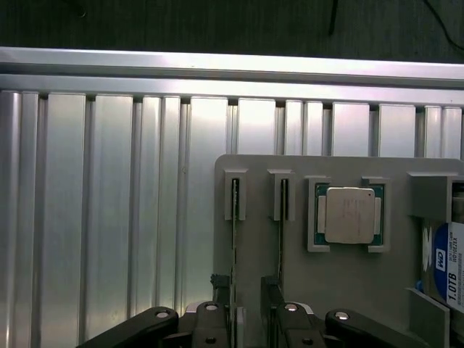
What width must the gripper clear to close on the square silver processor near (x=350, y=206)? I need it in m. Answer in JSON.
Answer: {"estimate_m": 0.037}
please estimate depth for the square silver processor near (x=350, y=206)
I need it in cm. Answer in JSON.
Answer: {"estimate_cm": 21.8}
